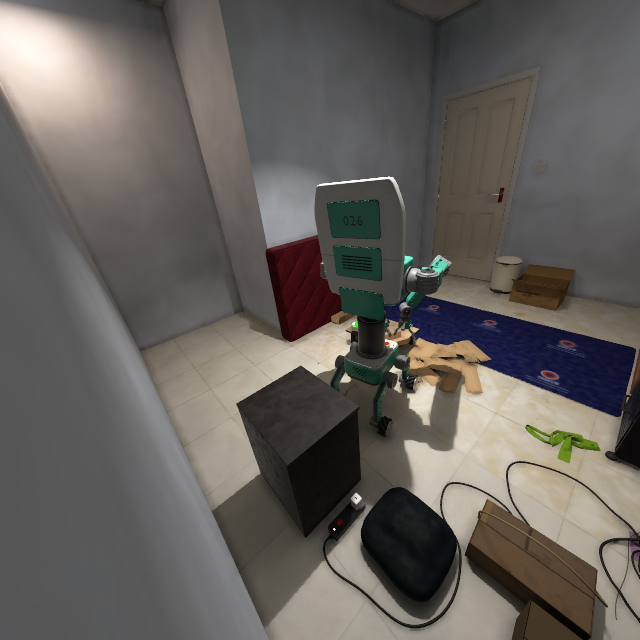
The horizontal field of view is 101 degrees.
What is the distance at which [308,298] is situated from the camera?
252.7cm

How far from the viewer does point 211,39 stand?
1.78m

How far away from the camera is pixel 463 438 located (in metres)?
1.48

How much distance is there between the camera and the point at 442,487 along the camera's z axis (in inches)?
49.94

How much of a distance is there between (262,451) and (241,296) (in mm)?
2365

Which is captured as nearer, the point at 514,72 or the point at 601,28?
the point at 601,28

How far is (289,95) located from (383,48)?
48.35 inches

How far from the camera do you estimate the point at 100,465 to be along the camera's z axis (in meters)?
0.20

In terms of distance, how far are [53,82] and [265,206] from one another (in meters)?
1.64

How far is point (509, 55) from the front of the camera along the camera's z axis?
97.29 inches

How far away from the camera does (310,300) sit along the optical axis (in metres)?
2.55

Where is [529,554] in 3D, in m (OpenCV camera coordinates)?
(0.750, 0.839, 0.941)

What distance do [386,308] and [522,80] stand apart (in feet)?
8.09

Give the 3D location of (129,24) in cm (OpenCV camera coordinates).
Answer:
(-144.9, -224.8, 199.9)

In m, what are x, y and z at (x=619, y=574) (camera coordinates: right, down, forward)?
(1.083, 0.920, 0.950)

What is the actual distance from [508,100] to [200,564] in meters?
3.93

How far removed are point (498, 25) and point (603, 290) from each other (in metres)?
2.71

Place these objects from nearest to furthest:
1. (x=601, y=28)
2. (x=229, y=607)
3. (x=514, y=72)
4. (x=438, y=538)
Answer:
(x=229, y=607)
(x=438, y=538)
(x=601, y=28)
(x=514, y=72)

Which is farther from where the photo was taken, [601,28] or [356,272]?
[601,28]

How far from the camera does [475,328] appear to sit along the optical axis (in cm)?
243.9

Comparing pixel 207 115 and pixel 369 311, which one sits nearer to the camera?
pixel 369 311

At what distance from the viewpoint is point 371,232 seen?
1140 mm

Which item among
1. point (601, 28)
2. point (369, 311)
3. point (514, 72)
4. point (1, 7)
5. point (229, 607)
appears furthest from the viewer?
point (514, 72)
